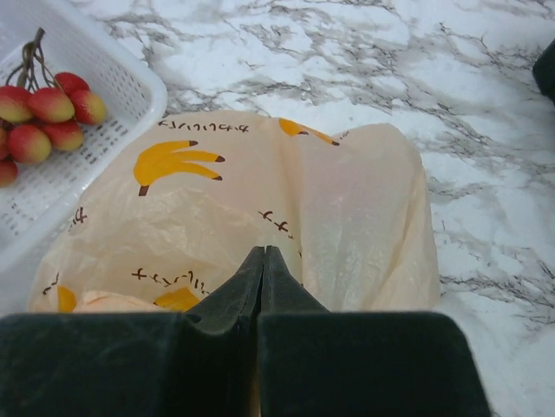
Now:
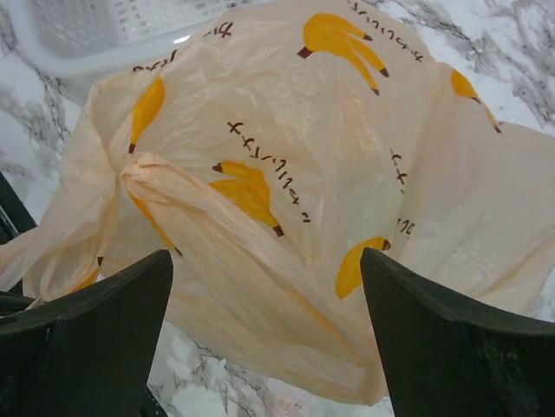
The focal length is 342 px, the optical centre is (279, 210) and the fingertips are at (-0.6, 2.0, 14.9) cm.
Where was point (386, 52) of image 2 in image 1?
[215, 142]
